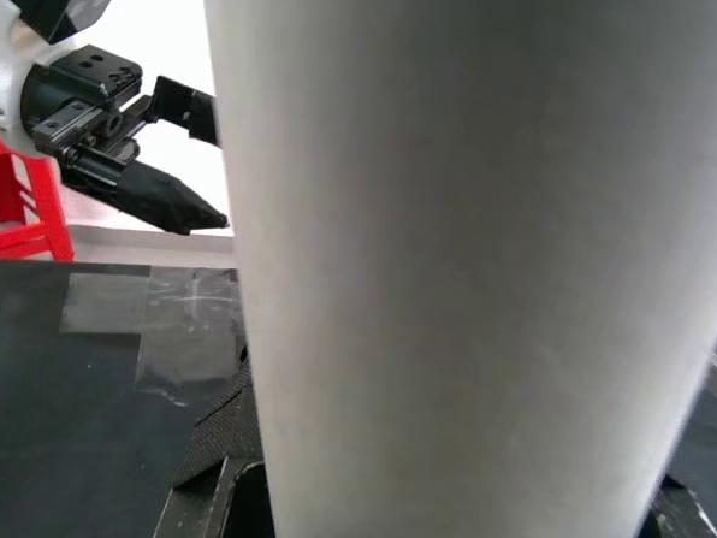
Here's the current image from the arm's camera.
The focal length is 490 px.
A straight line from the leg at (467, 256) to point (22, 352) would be 0.312 meters long.
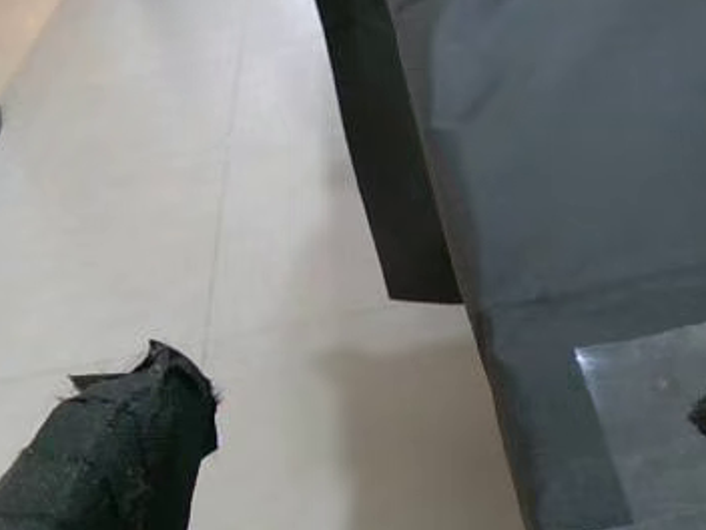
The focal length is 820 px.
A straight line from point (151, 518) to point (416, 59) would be 0.258 meters long.
